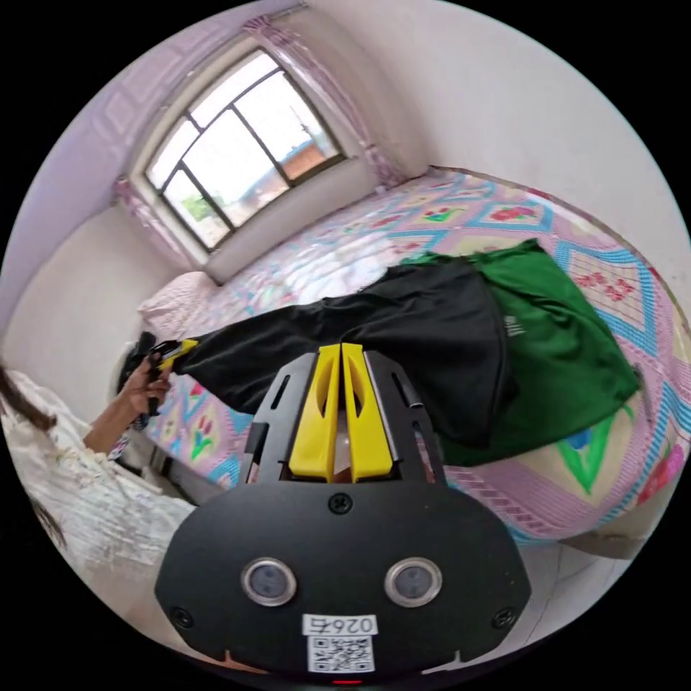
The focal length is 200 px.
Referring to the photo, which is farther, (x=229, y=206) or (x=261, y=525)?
(x=229, y=206)

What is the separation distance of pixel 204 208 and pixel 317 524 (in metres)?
3.171

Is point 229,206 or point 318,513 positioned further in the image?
point 229,206

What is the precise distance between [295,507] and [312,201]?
226.3cm

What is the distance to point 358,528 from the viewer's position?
0.128ft

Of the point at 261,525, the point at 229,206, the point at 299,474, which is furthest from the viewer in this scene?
the point at 229,206

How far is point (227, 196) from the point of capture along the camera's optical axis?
1753mm

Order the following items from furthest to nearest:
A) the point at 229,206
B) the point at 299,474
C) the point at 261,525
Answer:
the point at 229,206 > the point at 299,474 > the point at 261,525

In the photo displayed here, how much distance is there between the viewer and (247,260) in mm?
2208

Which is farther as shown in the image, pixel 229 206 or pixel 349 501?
pixel 229 206

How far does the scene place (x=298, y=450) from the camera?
6.4 centimetres

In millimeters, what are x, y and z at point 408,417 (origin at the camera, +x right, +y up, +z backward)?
(24, -26, -75)

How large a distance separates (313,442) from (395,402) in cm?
3.7

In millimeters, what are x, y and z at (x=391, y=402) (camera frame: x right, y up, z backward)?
(19, -21, -81)

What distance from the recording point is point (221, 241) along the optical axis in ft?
7.222

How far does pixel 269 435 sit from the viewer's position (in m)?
0.068

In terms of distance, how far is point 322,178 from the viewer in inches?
59.04

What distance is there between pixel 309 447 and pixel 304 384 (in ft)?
0.099

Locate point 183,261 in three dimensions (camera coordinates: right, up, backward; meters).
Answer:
(-2.271, 1.245, -2.140)

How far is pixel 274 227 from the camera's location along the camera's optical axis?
1.895m

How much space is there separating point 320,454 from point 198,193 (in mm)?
3168

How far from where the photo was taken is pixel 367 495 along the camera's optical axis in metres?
0.046

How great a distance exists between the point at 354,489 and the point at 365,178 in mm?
2171
